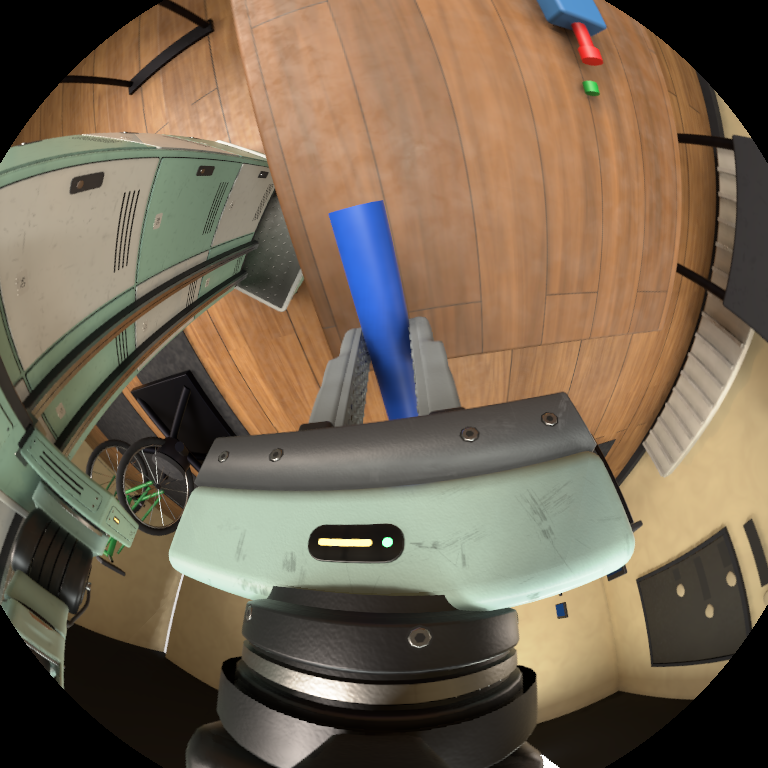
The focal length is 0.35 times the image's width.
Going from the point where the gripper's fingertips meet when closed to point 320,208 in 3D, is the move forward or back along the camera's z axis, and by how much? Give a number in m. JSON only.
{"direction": "forward", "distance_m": 0.160}

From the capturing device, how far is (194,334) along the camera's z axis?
1.31 meters

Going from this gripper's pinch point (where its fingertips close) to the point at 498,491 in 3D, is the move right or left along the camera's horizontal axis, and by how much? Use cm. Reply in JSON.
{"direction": "right", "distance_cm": 1.9}

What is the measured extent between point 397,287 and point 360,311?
0.02 m

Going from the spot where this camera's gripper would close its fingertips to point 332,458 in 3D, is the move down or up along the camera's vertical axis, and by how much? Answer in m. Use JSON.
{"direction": "down", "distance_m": 0.045}

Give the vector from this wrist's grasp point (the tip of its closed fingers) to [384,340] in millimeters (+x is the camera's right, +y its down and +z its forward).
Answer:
(-3, 5, -18)

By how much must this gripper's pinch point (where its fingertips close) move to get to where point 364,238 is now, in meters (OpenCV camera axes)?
(-0.011, -0.035, -0.049)

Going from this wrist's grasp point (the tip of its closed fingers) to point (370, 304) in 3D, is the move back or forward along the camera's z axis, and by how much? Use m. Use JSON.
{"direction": "back", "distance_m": 0.029}

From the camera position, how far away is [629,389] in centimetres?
148.6

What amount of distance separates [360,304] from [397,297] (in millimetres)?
18

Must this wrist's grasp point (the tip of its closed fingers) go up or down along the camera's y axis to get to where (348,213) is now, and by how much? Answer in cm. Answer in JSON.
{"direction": "up", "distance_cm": 4.4}

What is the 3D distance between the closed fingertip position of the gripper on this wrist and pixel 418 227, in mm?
265

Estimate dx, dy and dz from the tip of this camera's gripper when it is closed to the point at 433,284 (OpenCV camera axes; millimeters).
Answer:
(72, -124, 230)

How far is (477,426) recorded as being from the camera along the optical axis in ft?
0.20

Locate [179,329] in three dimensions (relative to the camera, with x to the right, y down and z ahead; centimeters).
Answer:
(-63.7, -17.0, 64.9)

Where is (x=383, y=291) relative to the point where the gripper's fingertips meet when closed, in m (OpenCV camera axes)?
(-0.003, -0.016, -0.033)

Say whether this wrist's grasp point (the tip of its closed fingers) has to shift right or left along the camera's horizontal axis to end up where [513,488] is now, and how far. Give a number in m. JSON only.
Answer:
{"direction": "right", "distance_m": 0.022}

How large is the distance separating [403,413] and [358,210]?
4.59 inches

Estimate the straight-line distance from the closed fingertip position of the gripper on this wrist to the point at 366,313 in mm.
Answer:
29

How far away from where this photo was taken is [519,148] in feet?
0.77
